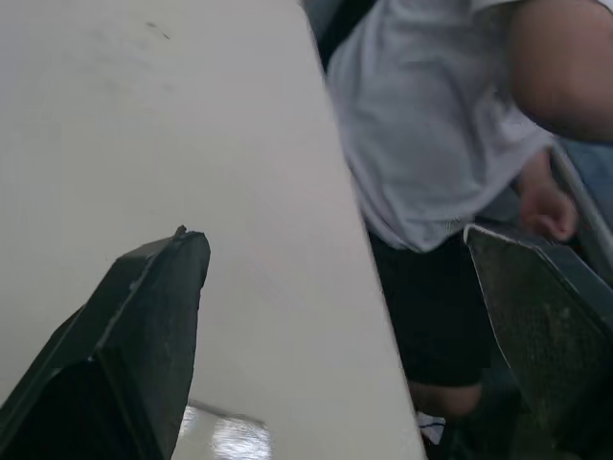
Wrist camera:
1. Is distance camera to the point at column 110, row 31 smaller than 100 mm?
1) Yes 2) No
2) No
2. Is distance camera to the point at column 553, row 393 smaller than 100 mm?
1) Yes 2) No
1) Yes
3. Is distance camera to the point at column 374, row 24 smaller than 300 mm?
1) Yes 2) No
2) No
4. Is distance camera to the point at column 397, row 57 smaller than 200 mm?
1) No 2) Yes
1) No
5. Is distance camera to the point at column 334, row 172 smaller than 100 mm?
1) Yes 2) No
2) No
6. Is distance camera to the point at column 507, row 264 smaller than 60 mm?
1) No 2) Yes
1) No
